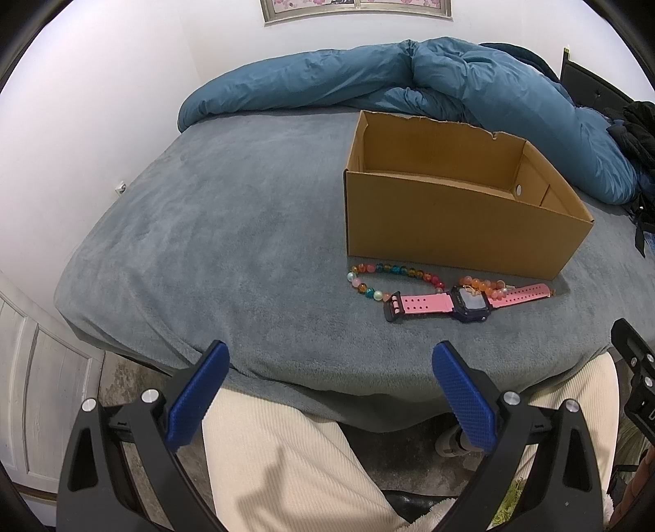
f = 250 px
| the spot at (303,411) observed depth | 24.6 centimetres |
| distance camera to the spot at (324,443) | 22.3 centimetres |
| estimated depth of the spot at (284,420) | 22.2 centimetres |
